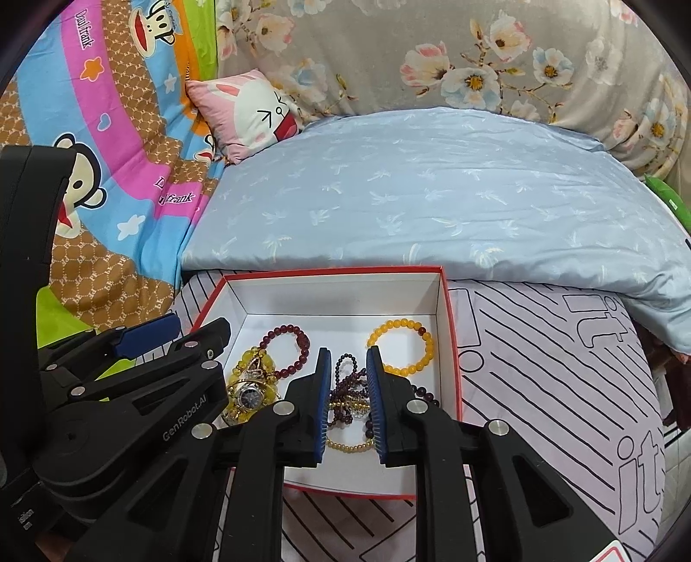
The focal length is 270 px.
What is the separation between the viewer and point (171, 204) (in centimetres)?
45.2

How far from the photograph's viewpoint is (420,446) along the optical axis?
0.208 feet

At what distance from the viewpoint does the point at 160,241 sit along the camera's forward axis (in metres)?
0.392

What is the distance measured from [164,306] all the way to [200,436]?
0.397 metres

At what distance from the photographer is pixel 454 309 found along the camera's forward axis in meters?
0.267

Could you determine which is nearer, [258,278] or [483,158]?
[258,278]

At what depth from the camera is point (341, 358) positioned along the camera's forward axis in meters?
0.231

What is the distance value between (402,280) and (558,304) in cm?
19.6

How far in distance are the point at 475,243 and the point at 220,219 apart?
0.421m

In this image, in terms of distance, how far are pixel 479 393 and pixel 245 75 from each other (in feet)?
3.685

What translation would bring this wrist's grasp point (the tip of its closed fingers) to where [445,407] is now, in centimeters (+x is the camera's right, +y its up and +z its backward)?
(7.3, -5.2, -5.0)

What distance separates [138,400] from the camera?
0.201 feet

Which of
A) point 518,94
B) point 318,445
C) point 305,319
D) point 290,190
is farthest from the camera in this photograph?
point 518,94

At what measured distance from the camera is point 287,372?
0.246 metres

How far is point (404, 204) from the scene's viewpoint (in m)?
0.370

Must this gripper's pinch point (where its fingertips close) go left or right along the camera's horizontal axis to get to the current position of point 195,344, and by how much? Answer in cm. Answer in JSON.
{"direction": "left", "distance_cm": 7.2}

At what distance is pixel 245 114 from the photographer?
0.667m

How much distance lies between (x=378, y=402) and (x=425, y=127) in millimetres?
826

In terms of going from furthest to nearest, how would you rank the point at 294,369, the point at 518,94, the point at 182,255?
1. the point at 518,94
2. the point at 182,255
3. the point at 294,369

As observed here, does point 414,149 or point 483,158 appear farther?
point 414,149

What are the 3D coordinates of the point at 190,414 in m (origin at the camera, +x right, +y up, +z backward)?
(-0.052, -0.041, -0.070)

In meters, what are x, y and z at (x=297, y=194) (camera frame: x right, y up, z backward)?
(-0.088, 0.172, -0.450)

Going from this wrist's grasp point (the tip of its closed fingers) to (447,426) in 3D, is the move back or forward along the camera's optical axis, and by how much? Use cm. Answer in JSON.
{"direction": "back", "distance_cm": 6.3}

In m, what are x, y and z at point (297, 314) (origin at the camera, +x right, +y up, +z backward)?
(-0.056, -0.027, -0.299)

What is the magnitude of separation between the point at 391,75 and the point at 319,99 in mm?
289

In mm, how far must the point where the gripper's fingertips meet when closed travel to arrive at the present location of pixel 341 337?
141

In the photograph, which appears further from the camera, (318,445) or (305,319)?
(305,319)
